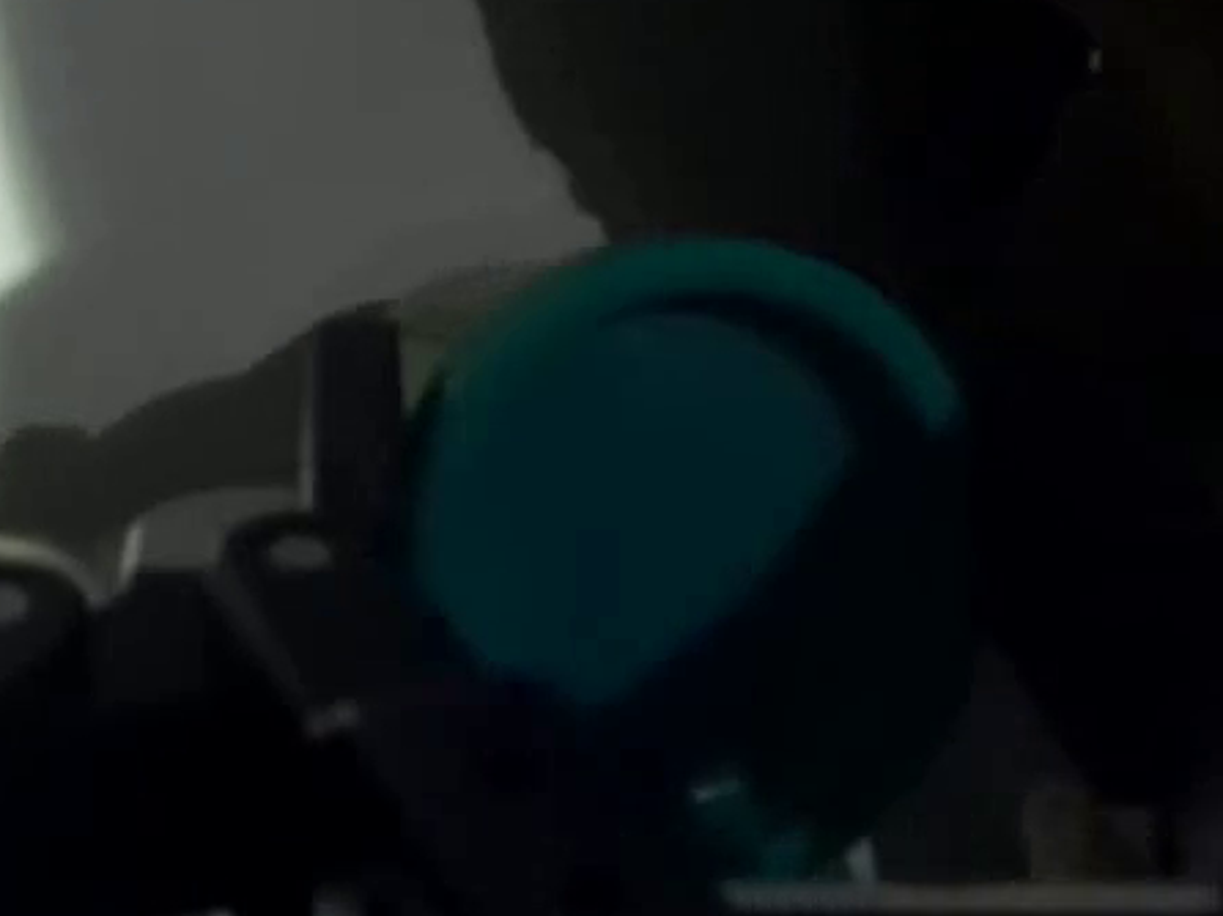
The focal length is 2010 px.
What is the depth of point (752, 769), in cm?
16.2
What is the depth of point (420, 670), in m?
0.111
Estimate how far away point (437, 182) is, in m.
0.226
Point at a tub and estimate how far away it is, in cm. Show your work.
Pixel: (656, 456)
Endpoints: (475, 329), (957, 701)
Apparent span = √((957 - 475)² + (701 - 329)²) = 609 px
True span ≈ 4.9 cm
Depth = focal length × true span / apparent span = 2010 × 4.9 / 609 = 16.2 cm
